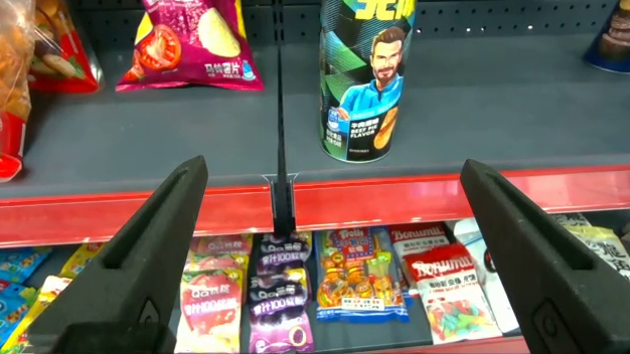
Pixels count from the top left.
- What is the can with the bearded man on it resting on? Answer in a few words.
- The grey upper shelf.
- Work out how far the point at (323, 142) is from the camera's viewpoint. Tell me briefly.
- Around 0.288 metres.
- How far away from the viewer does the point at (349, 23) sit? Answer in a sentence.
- That's 0.209 metres.
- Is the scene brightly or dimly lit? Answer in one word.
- Brightly
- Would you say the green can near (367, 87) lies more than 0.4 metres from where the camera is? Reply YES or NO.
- NO.
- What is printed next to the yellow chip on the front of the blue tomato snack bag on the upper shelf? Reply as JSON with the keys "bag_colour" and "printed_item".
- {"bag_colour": "magenta, not blue", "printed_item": "a sliced tomato"}
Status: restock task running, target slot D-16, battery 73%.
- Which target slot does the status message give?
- The target slot is D-16.
